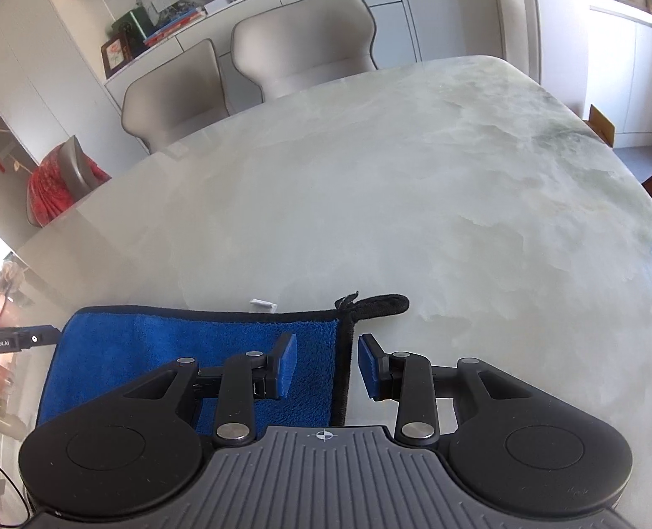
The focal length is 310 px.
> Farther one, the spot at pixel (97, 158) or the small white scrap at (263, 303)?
the spot at pixel (97, 158)
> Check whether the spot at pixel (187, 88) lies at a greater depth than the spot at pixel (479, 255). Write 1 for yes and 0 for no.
1
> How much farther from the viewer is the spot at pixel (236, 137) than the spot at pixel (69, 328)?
5.2 inches
